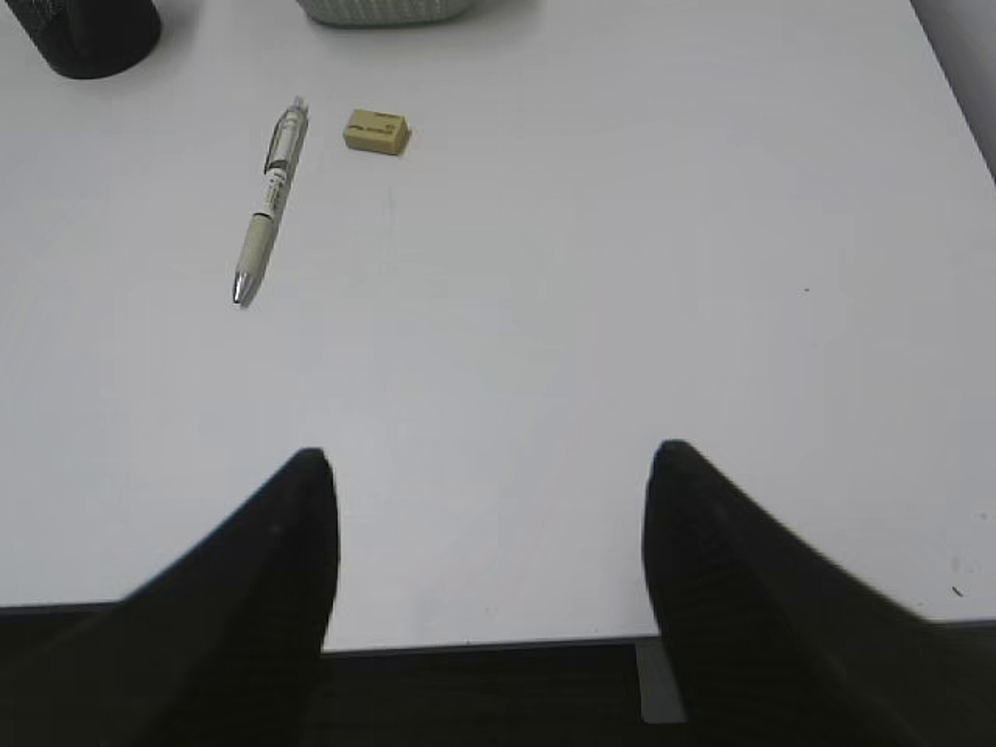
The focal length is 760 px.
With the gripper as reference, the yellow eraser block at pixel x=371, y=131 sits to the left.
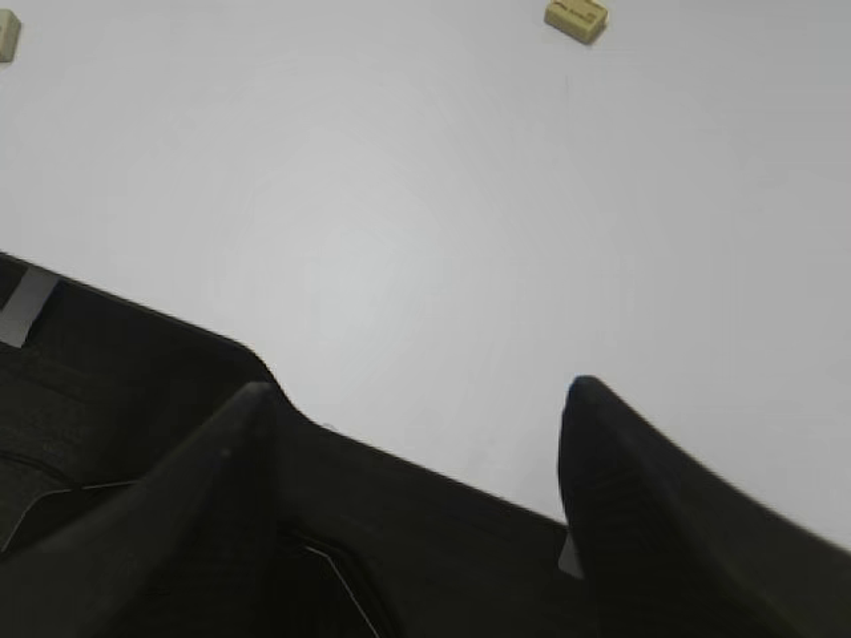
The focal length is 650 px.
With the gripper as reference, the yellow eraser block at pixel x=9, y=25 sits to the left.
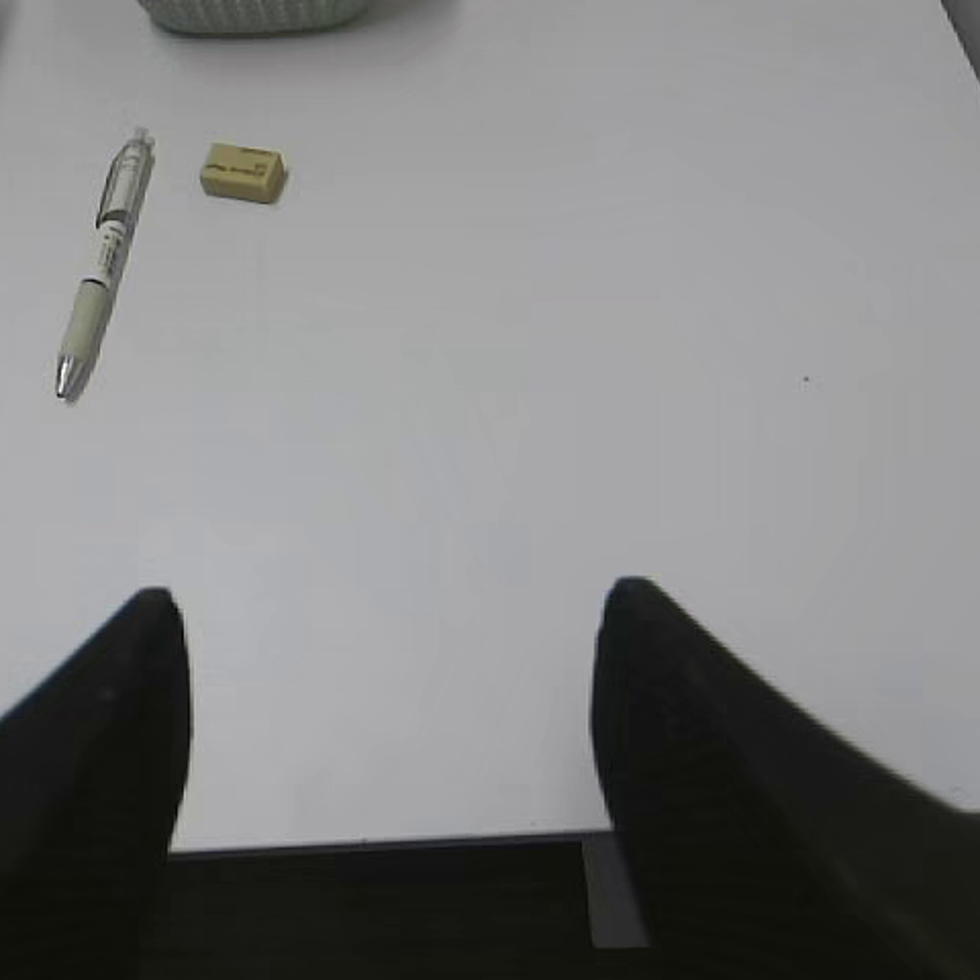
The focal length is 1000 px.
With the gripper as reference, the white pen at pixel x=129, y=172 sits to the left.
